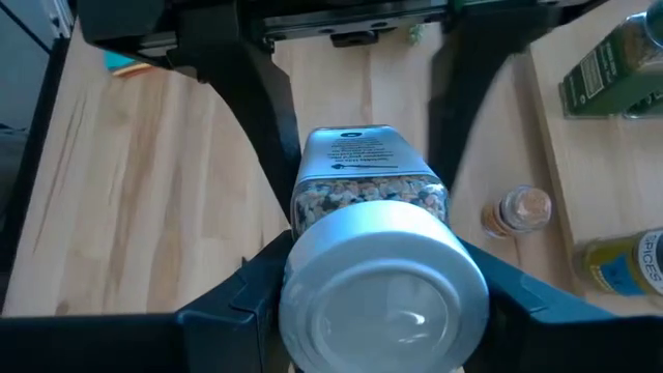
Find out if the spice jar at pixel (370, 170) is farther than 20 cm from the camera
(Y/N) N
Estimate depth: the spot at (382, 353). Reply in plain English. The spot at (382, 353) sits 7.3 cm from the camera.
Tell me if the shiny silver cap at pixel (385, 295) is beyond 4 cm from the camera. (Y/N) Y
Tell me the distance from the viewpoint to the spot at (246, 24). Reply in plain English. From the lens, the spot at (246, 24) is about 11.5 cm away.
Can you tell how far the spot at (113, 303) is from the camera? Reply in plain English. The spot at (113, 303) appears at a camera distance of 31.6 cm.
In terms of distance from the camera, by what margin does the spot at (39, 88) exceed the spot at (555, 265)? Reply in plain English. The depth gap between the spot at (555, 265) and the farther spot at (39, 88) is 7.1 cm.
So how far is the spot at (113, 303) from the spice jar at pixel (370, 170)? Reply in plain English. The distance from the spot at (113, 303) to the spice jar at pixel (370, 170) is 33.2 cm.
Work out how far the spot at (429, 305) is from the camera's viewpoint. Reply in plain English. The distance between the lens and the spot at (429, 305) is 6.9 cm.
